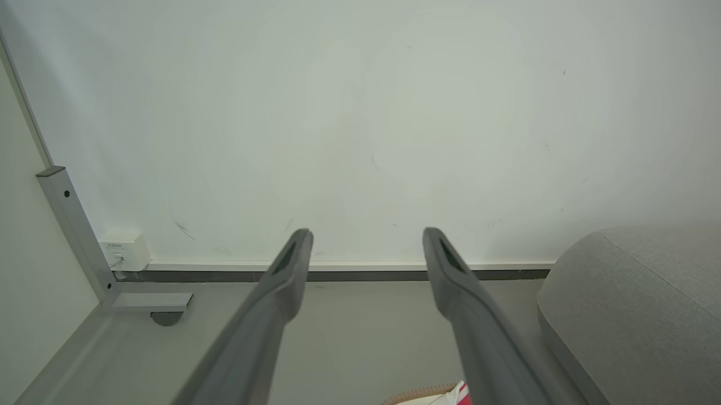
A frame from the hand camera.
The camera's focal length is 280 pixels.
From where the picture was taken, point (414, 237) is about 75.7 centimeters away.
In this image, the depth of point (474, 206) is roughly 72.8 centimeters.
Looking through the camera, point (332, 296) is about 76.1 centimeters away.
The z-distance from the camera to point (412, 16) is 50.9 centimeters.
From the lens, point (277, 134) is about 59.2 centimeters away.
The estimated depth of point (193, 218) from the camera is 66.8 centimeters.
